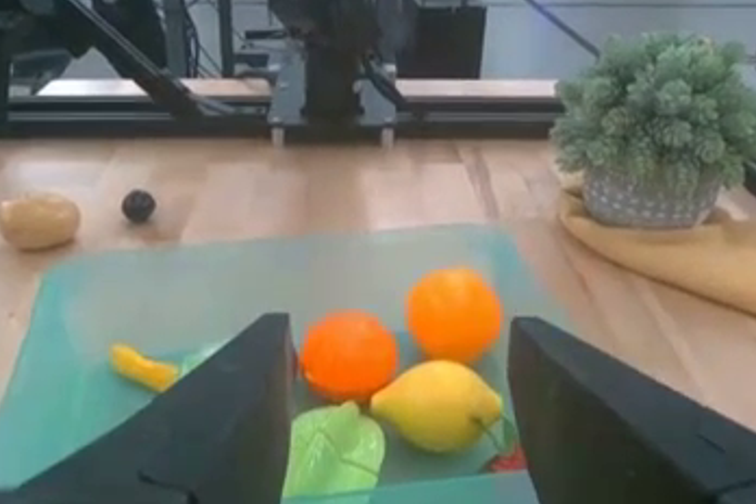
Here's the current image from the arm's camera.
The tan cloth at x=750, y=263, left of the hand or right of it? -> right
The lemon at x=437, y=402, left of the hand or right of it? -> right
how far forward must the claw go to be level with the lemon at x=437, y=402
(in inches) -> 7.3 in
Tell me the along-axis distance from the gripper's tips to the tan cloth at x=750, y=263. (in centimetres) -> 32.9 cm
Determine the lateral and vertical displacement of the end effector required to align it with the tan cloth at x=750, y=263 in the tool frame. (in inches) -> 10.2 in to the right, 4.8 in down
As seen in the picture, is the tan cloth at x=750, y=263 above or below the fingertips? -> above
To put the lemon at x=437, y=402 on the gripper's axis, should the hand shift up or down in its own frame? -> down
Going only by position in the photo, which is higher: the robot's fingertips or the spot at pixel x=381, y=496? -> the robot's fingertips
